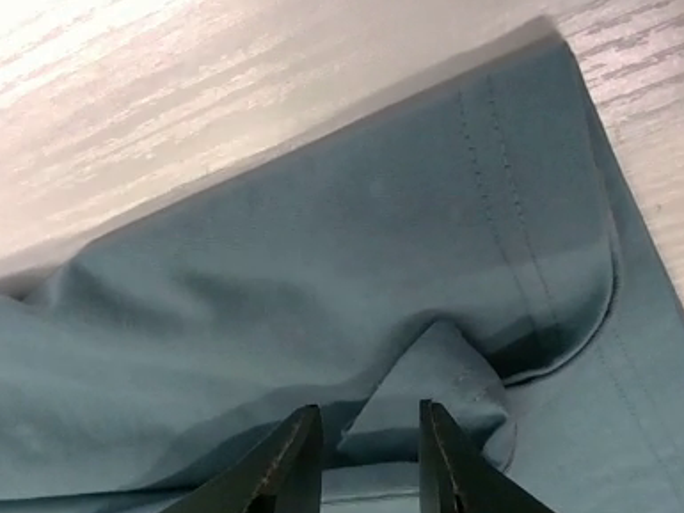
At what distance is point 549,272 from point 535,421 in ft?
0.185

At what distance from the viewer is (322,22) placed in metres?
0.153

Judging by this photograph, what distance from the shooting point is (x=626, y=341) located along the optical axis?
0.622 feet

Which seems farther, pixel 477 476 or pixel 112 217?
pixel 112 217

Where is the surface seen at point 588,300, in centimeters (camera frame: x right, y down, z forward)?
(6.5, 1.2, 18.2)

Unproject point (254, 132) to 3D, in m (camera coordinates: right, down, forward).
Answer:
(-0.020, -0.028, 0.166)

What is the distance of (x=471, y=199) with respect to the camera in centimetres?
16.9

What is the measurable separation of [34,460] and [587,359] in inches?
6.76

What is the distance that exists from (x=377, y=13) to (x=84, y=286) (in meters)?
0.100

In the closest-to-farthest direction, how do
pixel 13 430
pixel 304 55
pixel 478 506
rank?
pixel 478 506
pixel 304 55
pixel 13 430

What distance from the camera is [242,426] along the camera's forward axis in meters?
0.212

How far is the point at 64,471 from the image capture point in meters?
0.223

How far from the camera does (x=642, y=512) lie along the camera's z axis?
22.8 centimetres

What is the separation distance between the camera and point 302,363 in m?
0.195

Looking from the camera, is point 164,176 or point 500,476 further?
point 164,176

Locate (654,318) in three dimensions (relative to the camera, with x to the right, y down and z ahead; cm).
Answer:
(8.5, 1.7, 18.5)

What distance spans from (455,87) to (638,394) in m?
0.109

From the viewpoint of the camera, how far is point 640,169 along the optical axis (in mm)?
164

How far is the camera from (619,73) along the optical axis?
153 mm

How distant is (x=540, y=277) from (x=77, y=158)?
0.117 m

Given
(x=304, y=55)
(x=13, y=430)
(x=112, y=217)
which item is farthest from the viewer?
(x=13, y=430)

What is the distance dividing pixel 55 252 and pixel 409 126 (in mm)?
96

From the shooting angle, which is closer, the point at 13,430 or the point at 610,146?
the point at 610,146
